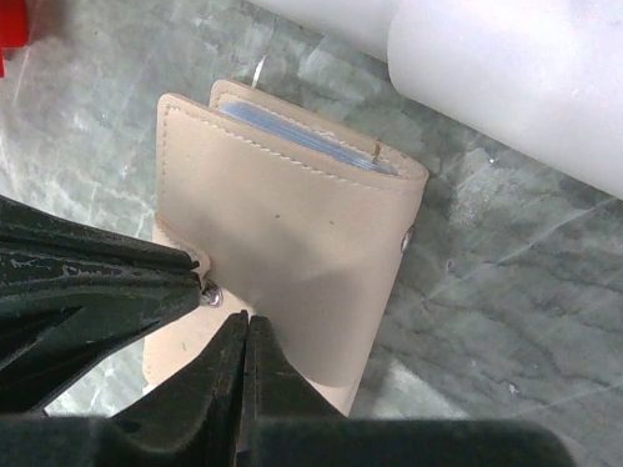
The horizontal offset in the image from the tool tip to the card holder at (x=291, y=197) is 1.1 centimetres right.
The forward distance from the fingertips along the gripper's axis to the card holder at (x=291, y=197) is 1.5 centimetres.
